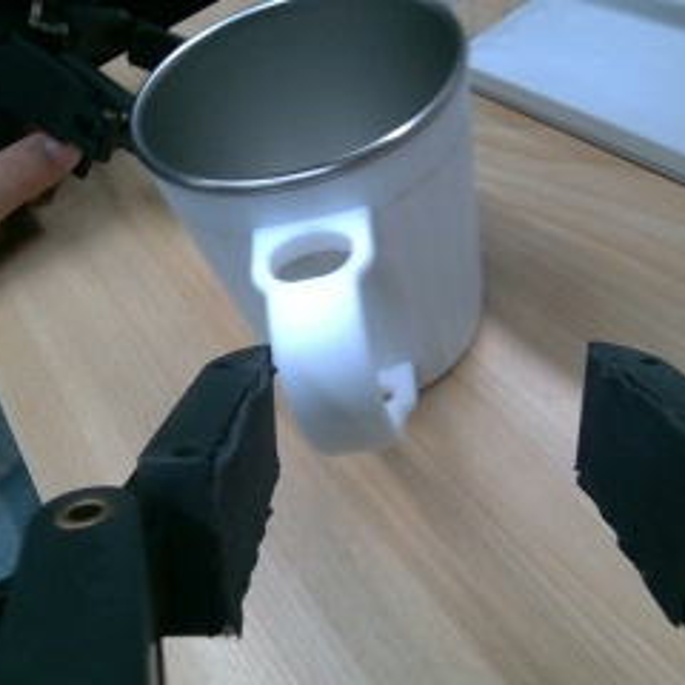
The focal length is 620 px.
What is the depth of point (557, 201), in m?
0.248
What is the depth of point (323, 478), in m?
0.199
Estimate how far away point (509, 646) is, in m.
0.160
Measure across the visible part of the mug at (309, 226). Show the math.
Physical span ≈ 7.8 cm
Endpoints: (191, 235), (476, 215)
Apparent span = √((476 - 191)² + (235 - 215)²) = 286 px
